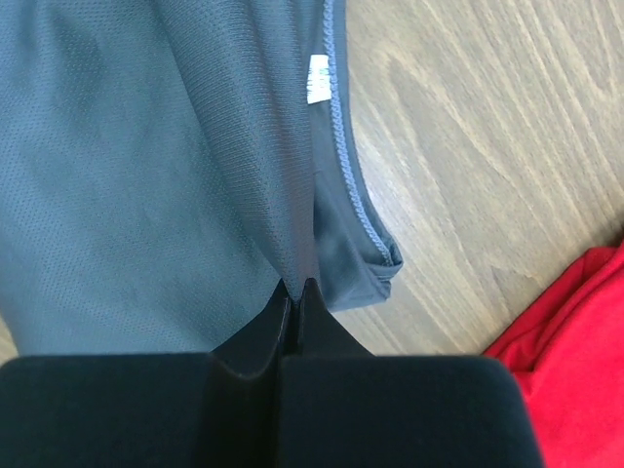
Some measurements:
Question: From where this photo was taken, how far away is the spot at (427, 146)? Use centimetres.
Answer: 20.4 centimetres.

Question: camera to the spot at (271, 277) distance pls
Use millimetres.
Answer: 159 millimetres.

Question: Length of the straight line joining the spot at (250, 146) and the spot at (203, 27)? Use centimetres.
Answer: 3.5 centimetres.

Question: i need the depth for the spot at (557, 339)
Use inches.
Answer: 8.5 inches.

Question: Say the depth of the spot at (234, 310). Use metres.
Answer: 0.158 metres.

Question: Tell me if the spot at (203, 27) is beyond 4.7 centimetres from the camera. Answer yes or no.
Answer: Yes.

